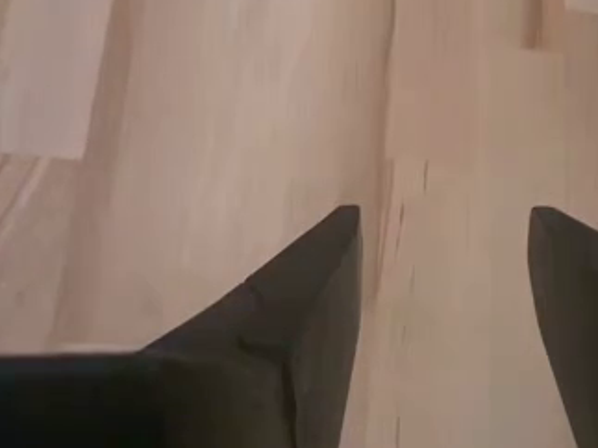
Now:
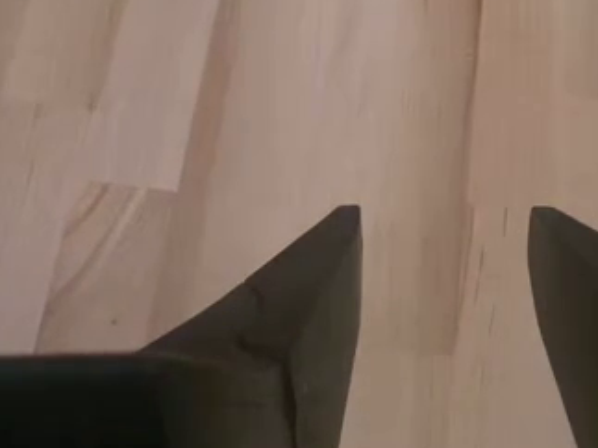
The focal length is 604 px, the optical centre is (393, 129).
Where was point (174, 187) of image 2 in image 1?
[79, 155]
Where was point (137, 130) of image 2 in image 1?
[38, 97]
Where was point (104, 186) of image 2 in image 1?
[4, 156]
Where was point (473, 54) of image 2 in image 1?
[390, 6]
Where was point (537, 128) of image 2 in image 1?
[458, 80]
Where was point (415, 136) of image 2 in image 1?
[331, 92]
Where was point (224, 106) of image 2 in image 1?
[130, 68]
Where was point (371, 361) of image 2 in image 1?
hidden
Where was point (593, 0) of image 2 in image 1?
out of view
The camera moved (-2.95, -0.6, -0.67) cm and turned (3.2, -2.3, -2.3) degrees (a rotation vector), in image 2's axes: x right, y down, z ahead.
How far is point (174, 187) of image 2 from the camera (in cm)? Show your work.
In image 1: (79, 155)
Lens distortion: small
With the camera's turn undone = (79, 155) rotated by (-3.2, 2.3, 2.3) degrees = (107, 176)
Disparity in x = 107 − 174 = -67 px
Pixels from centre = 107 − 393 = -286 px
Depth = (focal length × move right − pixels from centre × move ahead) / disparity = (604 × (-2.95) − (-286) × (-0.67)) / (-67) = (-1781.8 − 191.62) / (-67) = -1973.42 / (-67) = 29.5 cm
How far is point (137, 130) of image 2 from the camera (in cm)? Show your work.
In image 1: (38, 97)
Lens distortion: small
With the camera's turn undone = (38, 97) rotated by (-3.2, 2.3, 2.3) degrees = (71, 118)
Disparity in x = 71 − 137 = -66 px
Pixels from centre = 71 − 393 = -322 px
Depth = (focal length × move right − pixels from centre × move ahead) / disparity = (604 × (-2.95) − (-322) × (-0.67)) / (-66) = (-1781.8 − 215.74) / (-66) = -1997.54 / (-66) = 30.3 cm
